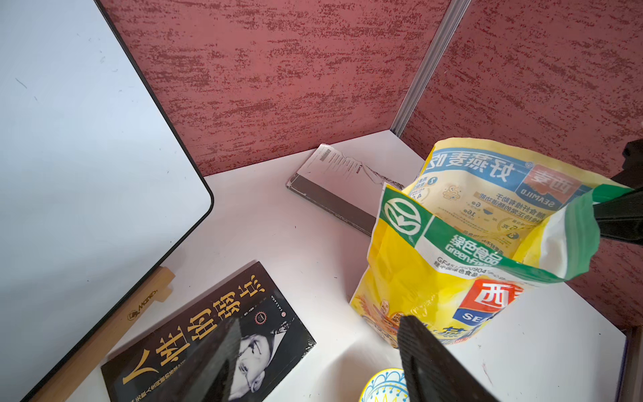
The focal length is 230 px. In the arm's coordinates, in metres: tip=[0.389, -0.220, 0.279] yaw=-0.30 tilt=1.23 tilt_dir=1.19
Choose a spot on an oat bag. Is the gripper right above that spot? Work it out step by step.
Oat bag: pixel (490, 229)
Where the gripper would land: (274, 392)
Gap right in the picture ~ 0.194 m
Gap up in the picture ~ 0.110 m
Picture right, in the arm's axes = (cos(yaw), sin(yaw)) = (cos(-0.30), sin(-0.30)) = (0.955, -0.296)
Picture up, in the arm's axes = (-sin(yaw), cos(yaw)) = (0.296, 0.955)
Move = gap right * picture right + gap up * picture up = 0.194 * (0.955, -0.296) + 0.110 * (0.296, 0.955) = (0.218, 0.048) m
Goal = tip + move = (0.389, -0.220) + (0.218, 0.048) = (0.607, -0.172) m
Distance to move = sqrt(0.218**2 + 0.048**2) = 0.223 m
Lined up (within 0.02 m)? 0.223 >= 0.02, so no
